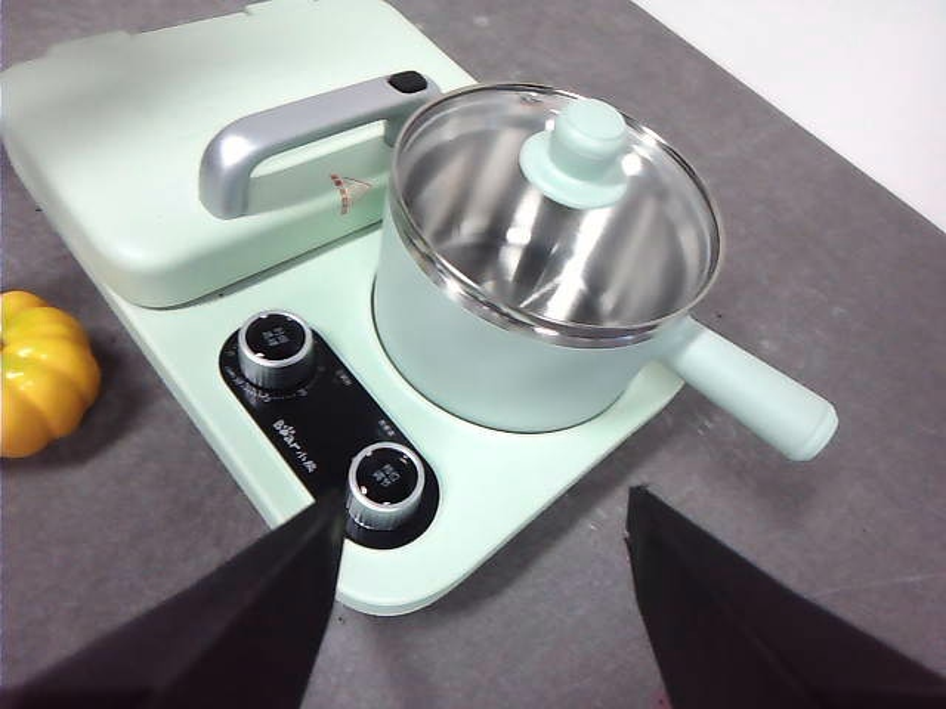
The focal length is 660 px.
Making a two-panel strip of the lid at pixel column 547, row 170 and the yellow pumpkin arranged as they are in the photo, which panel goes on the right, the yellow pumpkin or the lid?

The lid

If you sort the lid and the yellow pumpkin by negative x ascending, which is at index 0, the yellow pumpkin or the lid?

The lid

